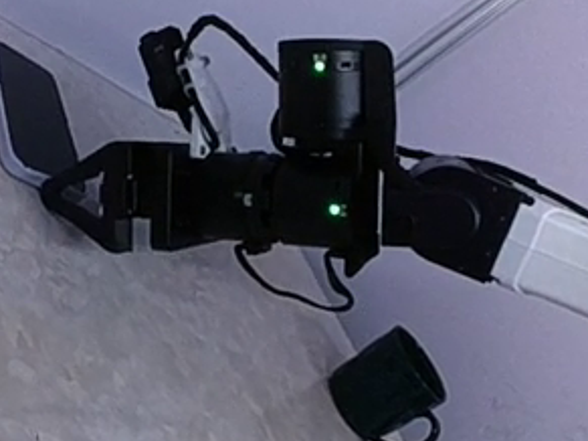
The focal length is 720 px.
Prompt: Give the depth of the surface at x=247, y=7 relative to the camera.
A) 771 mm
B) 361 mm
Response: A

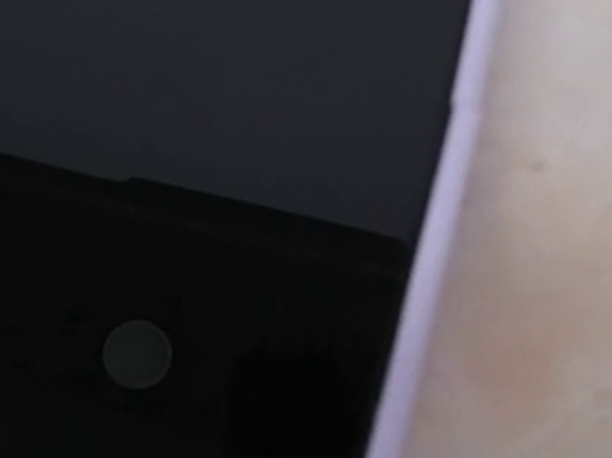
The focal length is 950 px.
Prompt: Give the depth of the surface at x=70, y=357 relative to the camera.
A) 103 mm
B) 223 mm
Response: A

